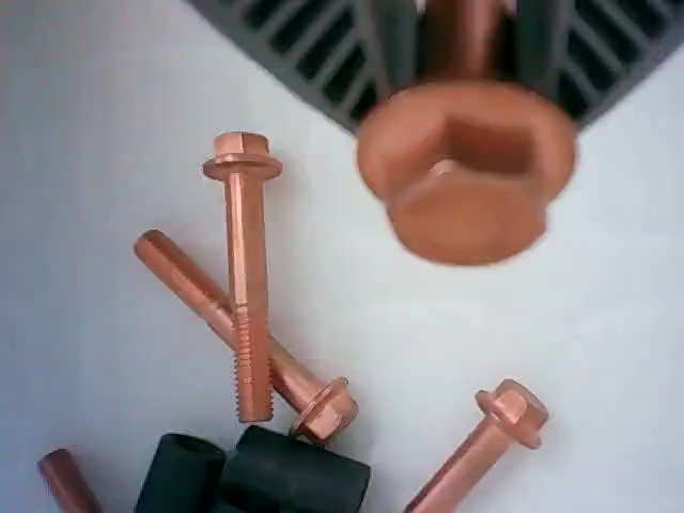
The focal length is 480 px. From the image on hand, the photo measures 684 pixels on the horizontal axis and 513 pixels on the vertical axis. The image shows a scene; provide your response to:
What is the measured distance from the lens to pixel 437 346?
0.931ft

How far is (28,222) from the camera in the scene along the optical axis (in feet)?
0.856

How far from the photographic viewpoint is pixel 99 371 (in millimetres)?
270

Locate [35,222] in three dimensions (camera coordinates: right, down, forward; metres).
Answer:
(-0.158, -0.015, 0.261)

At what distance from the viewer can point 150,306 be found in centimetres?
27.0

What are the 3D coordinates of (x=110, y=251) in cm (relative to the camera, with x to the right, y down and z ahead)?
(-12.0, 0.1, 26.6)

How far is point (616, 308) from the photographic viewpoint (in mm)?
289

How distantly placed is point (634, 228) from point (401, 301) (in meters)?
0.144

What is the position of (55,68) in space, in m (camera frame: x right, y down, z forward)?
(-0.145, -0.095, 0.256)

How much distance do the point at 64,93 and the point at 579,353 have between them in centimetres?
32.4

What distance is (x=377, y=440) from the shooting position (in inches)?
11.20

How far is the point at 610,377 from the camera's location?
0.292m

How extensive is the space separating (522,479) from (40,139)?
13.04 inches

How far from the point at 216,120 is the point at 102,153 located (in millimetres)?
64

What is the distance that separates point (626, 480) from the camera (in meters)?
0.292

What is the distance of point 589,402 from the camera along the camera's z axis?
29.1 cm

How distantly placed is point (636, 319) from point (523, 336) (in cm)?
7.0

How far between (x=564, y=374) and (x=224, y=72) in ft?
0.854
